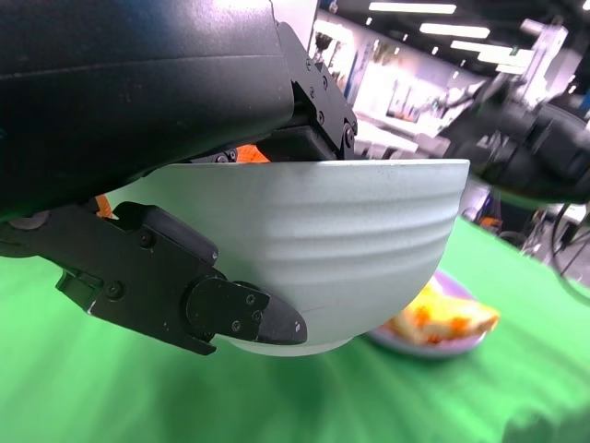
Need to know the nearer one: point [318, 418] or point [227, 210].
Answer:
Closer: point [227, 210]
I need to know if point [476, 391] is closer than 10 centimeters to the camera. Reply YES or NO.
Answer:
NO
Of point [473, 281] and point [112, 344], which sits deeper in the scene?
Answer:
My answer is point [473, 281].
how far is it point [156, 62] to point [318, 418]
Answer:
roughly 25.4 centimeters
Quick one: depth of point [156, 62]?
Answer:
Depth: 7.0 centimeters.
